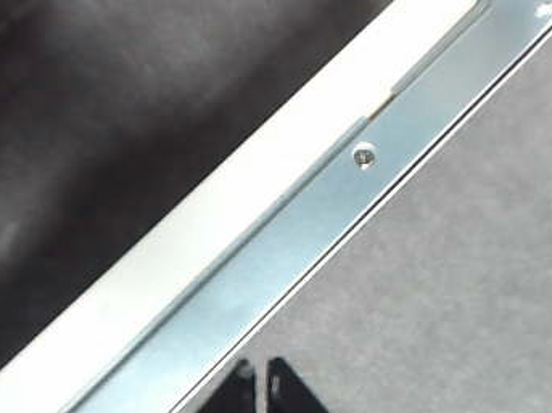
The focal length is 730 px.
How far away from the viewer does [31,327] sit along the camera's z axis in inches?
9.01

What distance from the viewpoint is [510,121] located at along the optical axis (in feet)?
0.902

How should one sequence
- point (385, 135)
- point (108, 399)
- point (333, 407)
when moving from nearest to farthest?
point (108, 399), point (385, 135), point (333, 407)

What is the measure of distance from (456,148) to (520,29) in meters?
0.055

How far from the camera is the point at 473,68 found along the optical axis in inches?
8.79

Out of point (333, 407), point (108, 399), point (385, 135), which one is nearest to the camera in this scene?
point (108, 399)

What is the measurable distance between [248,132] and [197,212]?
0.177 ft

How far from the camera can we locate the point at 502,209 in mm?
273

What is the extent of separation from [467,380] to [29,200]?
16.5 cm

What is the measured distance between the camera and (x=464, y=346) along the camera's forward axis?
0.874 ft

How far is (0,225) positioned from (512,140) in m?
0.183

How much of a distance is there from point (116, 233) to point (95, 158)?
26 mm

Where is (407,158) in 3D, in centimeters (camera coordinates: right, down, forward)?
(3.9, -1.4, 21.7)

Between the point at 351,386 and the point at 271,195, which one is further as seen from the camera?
the point at 351,386

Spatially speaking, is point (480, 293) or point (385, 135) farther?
point (480, 293)

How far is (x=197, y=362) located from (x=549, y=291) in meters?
0.146

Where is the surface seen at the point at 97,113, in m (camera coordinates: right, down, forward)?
(-0.058, -0.030, 0.237)

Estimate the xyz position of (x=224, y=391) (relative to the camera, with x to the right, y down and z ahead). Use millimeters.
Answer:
(-7, 26, 104)

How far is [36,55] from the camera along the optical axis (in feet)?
0.765

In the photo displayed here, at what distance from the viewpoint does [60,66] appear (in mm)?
235

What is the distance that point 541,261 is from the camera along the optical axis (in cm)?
27.6

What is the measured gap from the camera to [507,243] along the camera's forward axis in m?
0.273

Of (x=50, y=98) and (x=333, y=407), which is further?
(x=333, y=407)
